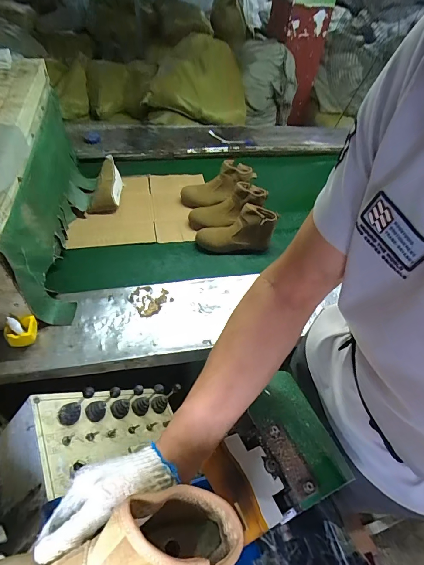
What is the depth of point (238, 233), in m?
1.127
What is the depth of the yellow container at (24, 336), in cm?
83.0
